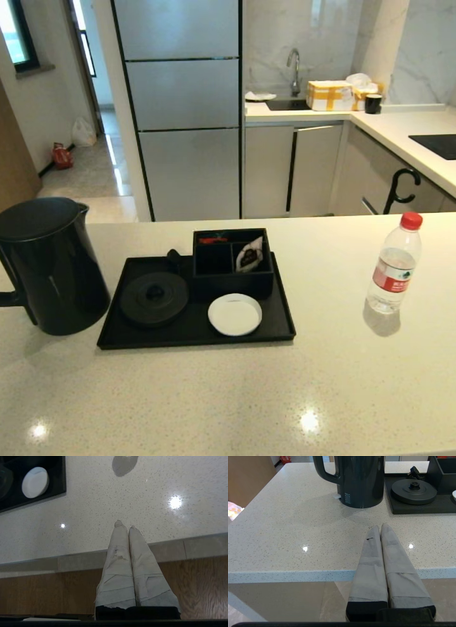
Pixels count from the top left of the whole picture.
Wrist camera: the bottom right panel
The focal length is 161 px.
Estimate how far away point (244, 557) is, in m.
0.338
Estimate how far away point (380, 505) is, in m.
0.477
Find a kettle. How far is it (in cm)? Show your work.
Pixel: (359, 475)
Endpoints: (322, 478), (384, 478)
Span in the image = 384 - 322 = 62 px
Actual span ≈ 16.7 cm
Distance from the camera = focal length · actual span / span in the image = 161 · 16.7 / 62 = 43.4 cm
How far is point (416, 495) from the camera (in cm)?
48.2
